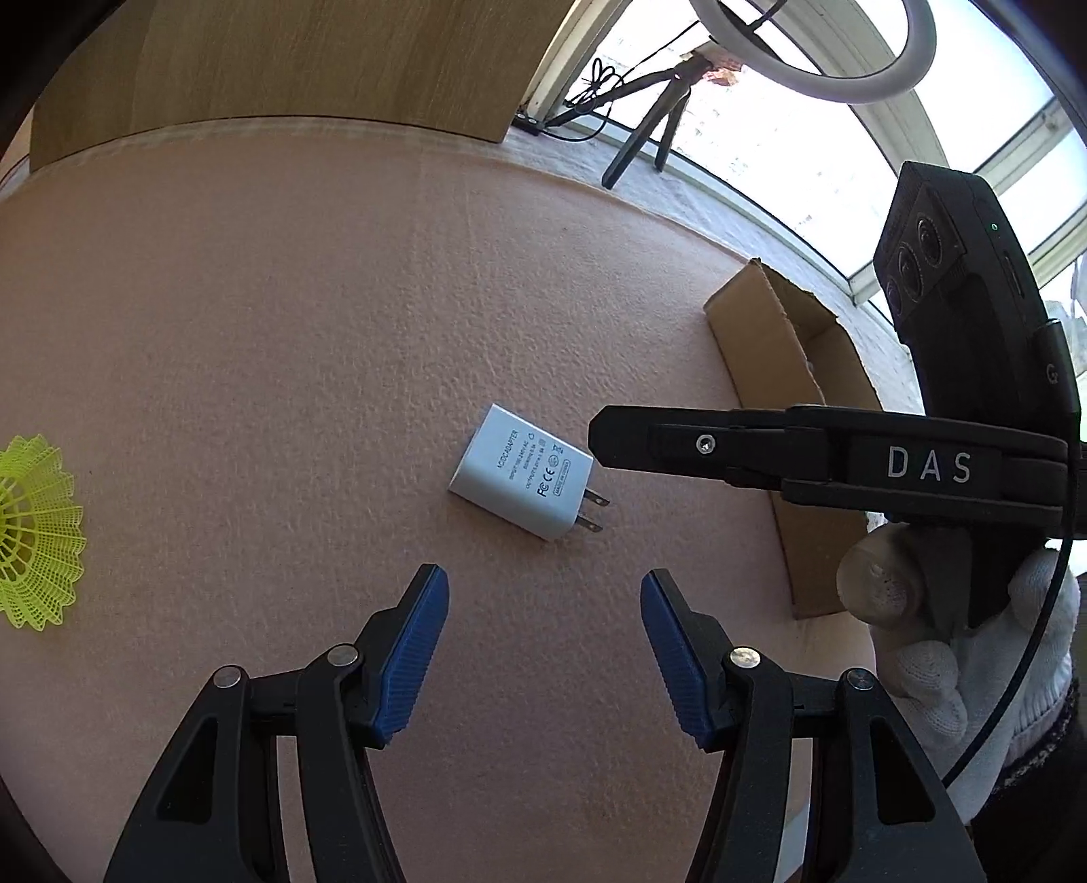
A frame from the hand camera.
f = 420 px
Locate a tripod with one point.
<646, 136>
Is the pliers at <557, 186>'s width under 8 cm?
not found
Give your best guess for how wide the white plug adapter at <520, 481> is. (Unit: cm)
4.6 cm
